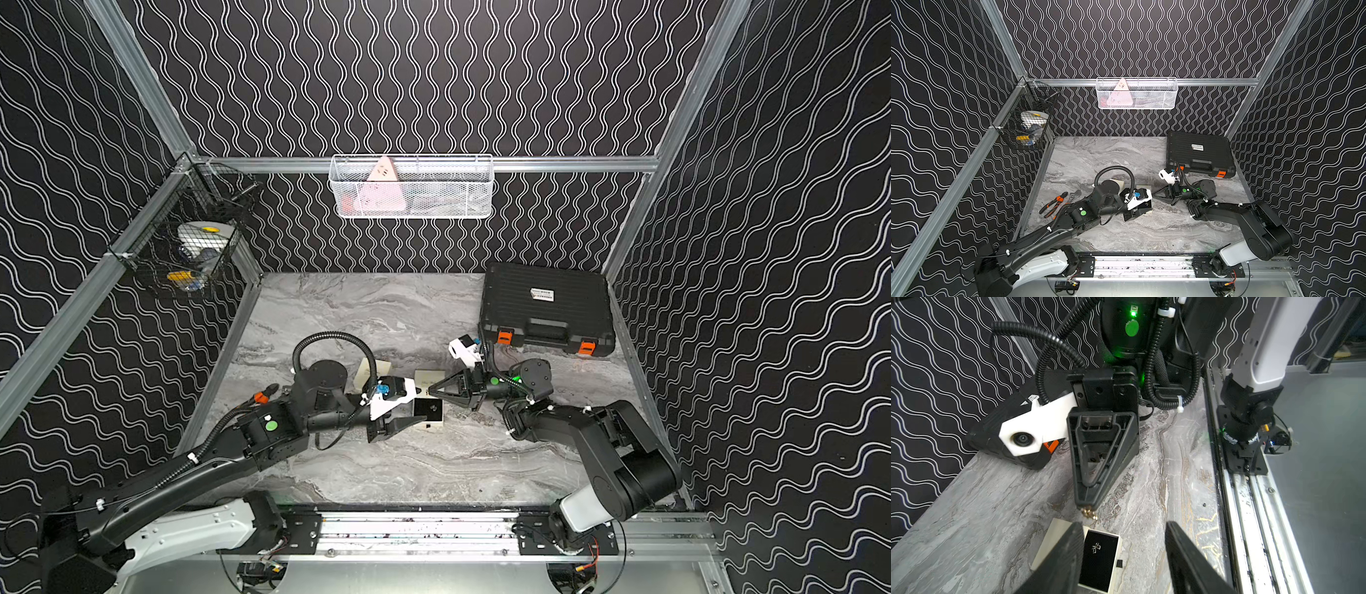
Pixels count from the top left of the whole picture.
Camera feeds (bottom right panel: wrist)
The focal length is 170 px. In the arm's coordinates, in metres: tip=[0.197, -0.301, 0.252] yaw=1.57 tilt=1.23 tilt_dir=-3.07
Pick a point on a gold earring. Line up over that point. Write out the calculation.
Gold earring: pixel (1089, 512)
Where the gripper would land: (1153, 579)
Offset right in the picture ≈ -0.026 m
Offset up in the picture ≈ 0.014 m
Picture right, in the arm's axes = (cos(yaw), sin(yaw)) = (cos(1.57), sin(1.57)) = (0.001, 1.000)
Picture up, in the arm's axes = (-sin(yaw), cos(yaw)) = (-1.000, 0.001)
Move = offset right * picture right + offset up * picture up = -0.026 * (0.001, 1.000) + 0.014 * (-1.000, 0.001) = (-0.014, -0.026) m
Goal = tip + move = (0.197, -0.301) + (-0.014, -0.026) = (0.183, -0.327) m
Distance to move = sqrt((-0.014)^2 + (-0.026)^2) = 0.030 m
Already lined up (within 0.02 m)? 0.030 >= 0.02, so no
